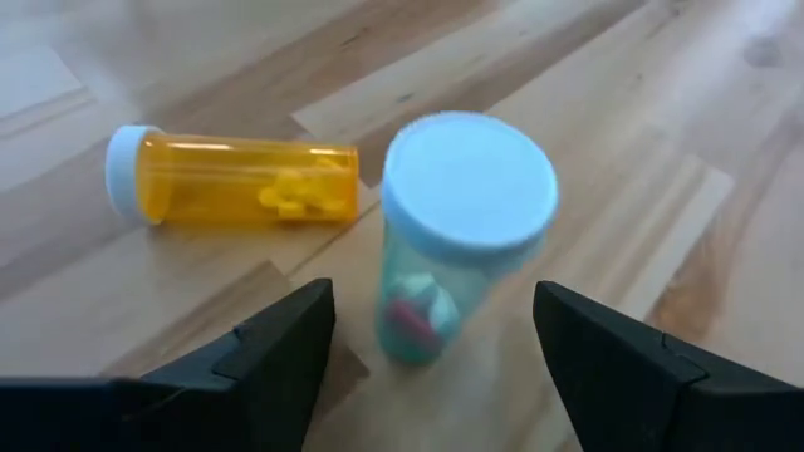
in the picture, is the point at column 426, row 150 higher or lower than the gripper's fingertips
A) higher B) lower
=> A) higher
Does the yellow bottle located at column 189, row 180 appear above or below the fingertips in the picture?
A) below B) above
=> B) above
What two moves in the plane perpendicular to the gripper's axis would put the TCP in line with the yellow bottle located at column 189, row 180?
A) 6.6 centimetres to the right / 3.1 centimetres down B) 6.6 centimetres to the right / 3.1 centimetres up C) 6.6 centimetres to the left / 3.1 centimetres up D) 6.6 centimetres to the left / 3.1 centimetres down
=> C) 6.6 centimetres to the left / 3.1 centimetres up
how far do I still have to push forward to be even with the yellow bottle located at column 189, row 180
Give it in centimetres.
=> 0.7 centimetres
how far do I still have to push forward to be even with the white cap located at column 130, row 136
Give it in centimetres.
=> 0.8 centimetres
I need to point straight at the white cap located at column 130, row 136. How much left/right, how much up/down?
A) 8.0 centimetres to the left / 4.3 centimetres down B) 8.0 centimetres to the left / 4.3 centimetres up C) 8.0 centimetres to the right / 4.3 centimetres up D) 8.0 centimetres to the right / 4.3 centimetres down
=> B) 8.0 centimetres to the left / 4.3 centimetres up
